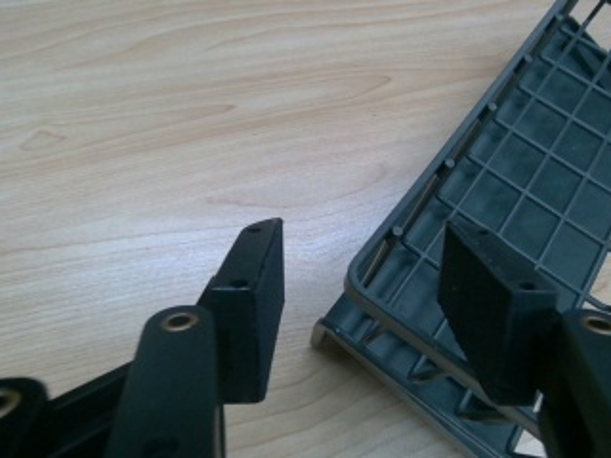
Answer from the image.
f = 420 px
What is the depth value of the point at x=333, y=287?
A. 42 centimeters
B. 20 centimeters
B

Identify the one closer to the camera: the point at x=81, y=73 or the point at x=501, y=312.
A. the point at x=81, y=73
B. the point at x=501, y=312
B

Between the point at x=390, y=424 and the point at x=510, y=184, which is further from where the shot was taken?
A. the point at x=390, y=424
B. the point at x=510, y=184
B

Does the point at x=231, y=300 lie farther from the camera than the point at x=130, y=44?
A. No
B. Yes
A

For the log: distance between the point at x=333, y=287 and the point at x=130, y=44?
A. 19 centimeters
B. 28 centimeters
C. 39 centimeters
D. 56 centimeters
A

